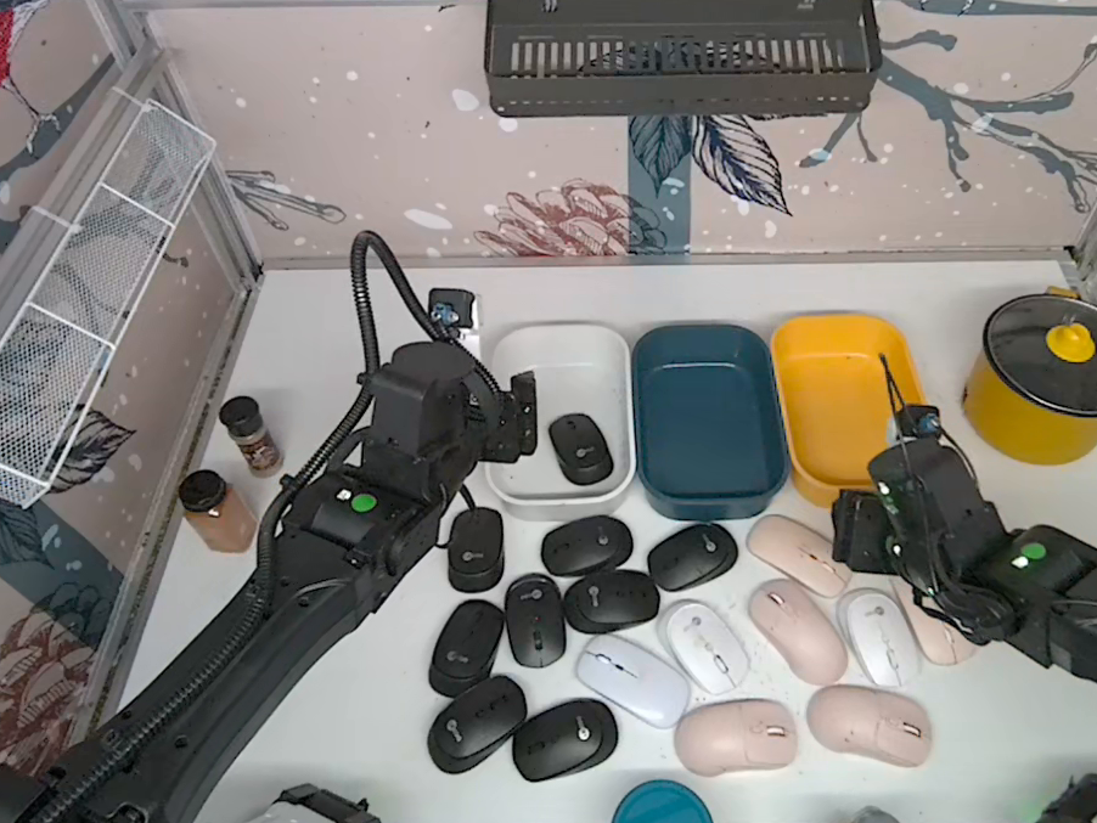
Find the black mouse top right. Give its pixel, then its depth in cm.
(698, 554), 92.1 cm
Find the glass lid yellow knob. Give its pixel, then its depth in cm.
(1069, 350), 95.2 cm
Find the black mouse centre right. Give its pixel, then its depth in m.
(595, 602), 0.889 m
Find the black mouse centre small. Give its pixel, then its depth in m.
(538, 629), 0.872 m
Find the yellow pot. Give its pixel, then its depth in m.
(1057, 376), 0.956 m
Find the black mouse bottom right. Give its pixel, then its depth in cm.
(574, 737), 80.5 cm
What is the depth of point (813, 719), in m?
0.838
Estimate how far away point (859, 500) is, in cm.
75.3
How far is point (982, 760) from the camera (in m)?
0.818
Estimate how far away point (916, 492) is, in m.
0.643
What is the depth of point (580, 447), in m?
0.997
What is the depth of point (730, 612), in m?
0.909
